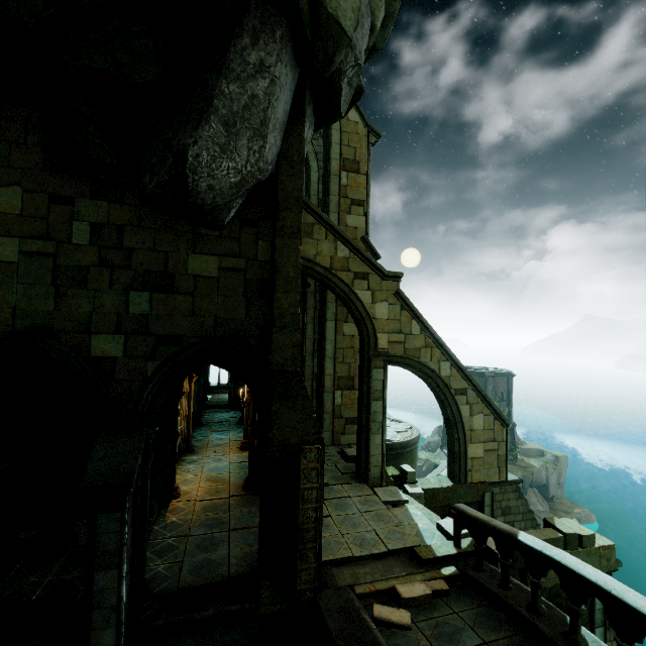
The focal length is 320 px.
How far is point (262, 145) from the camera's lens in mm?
5930

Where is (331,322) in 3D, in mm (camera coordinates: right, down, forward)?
(411, -24, 15469)

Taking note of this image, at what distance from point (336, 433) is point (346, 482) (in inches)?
167

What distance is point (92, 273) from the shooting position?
5.79 metres

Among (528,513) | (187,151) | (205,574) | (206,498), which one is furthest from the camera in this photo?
(528,513)

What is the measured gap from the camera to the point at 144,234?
6043 mm

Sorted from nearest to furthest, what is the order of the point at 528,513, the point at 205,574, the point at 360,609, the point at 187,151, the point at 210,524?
the point at 187,151
the point at 360,609
the point at 205,574
the point at 210,524
the point at 528,513

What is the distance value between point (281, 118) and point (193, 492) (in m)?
10.8

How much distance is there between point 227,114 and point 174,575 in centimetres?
921

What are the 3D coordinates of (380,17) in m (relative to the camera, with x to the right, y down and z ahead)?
(1.61, -8.64, 9.14)

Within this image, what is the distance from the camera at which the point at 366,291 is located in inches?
454

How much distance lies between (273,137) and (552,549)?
9.04 metres

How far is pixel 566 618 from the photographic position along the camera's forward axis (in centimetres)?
569

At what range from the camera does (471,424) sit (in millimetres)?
12570

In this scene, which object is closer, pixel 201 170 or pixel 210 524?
pixel 201 170

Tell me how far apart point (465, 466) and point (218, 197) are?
12.7m

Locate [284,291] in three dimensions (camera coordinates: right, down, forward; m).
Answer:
(-0.80, -0.65, 6.62)

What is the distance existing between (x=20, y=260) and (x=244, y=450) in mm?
11241

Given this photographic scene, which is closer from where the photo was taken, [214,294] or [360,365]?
[214,294]

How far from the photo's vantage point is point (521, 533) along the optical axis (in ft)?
20.7

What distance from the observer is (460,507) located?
25.6ft

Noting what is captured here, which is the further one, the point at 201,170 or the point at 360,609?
the point at 360,609

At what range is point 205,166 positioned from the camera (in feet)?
18.1
